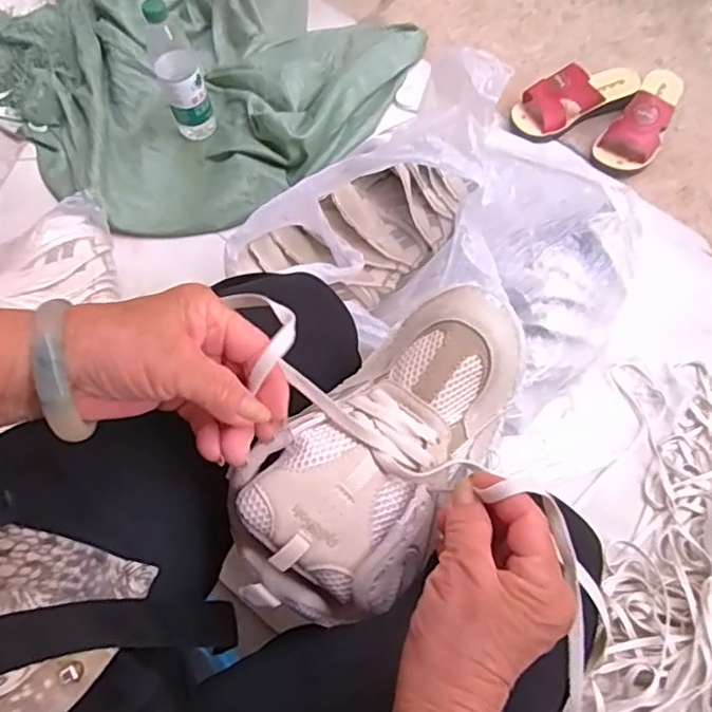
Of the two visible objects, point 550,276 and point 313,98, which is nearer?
point 550,276

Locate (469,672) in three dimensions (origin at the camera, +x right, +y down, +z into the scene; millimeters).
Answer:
(47, 132, 258)

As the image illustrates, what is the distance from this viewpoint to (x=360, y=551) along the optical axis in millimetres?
331

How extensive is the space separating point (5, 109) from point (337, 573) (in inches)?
41.37

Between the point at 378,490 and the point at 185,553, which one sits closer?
the point at 378,490

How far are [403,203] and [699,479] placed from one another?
0.51 meters

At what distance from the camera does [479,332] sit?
1.142 feet

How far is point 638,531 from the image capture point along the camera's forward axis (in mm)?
755

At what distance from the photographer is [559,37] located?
1.12 metres

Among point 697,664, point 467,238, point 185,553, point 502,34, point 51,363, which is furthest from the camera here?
point 502,34

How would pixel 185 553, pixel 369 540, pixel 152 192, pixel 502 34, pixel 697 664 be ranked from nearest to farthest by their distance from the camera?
pixel 369 540
pixel 185 553
pixel 697 664
pixel 152 192
pixel 502 34

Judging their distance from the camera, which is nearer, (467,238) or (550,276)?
(467,238)

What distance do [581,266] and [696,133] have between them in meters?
0.54

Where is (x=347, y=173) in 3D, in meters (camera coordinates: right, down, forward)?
(-0.009, -0.184, 0.625)

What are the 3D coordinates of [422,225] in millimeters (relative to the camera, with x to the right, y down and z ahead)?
(88, -174, 825)

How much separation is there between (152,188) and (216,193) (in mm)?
105

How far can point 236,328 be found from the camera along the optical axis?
1.020 ft

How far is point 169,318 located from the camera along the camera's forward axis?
28.7 centimetres

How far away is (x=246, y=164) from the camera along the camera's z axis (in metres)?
0.94

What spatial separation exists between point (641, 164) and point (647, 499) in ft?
1.73

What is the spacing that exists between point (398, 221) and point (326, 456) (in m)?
0.54

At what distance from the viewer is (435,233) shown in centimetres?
84.5

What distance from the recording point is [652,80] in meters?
1.03
